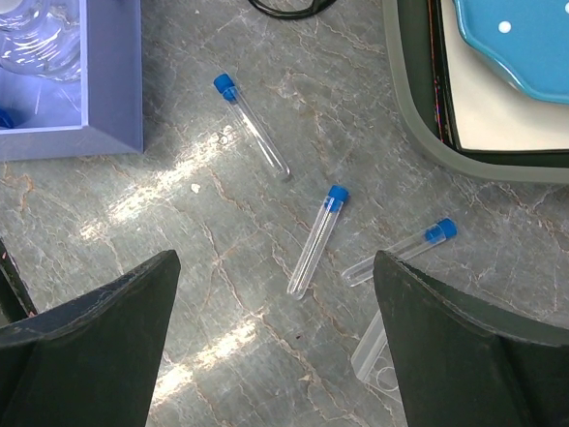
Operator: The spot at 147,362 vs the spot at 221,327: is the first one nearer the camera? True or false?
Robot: true
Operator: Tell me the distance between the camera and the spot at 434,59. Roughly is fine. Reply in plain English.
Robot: Its depth is about 252 millimeters.
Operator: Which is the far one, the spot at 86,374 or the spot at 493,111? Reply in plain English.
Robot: the spot at 493,111
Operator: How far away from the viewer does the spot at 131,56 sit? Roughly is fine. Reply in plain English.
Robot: Close to 272 millimeters.
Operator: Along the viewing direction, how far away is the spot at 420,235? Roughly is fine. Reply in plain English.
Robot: Roughly 265 millimeters from the viewpoint.
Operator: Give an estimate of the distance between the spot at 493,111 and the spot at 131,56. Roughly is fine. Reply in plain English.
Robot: They're about 251 millimeters apart.
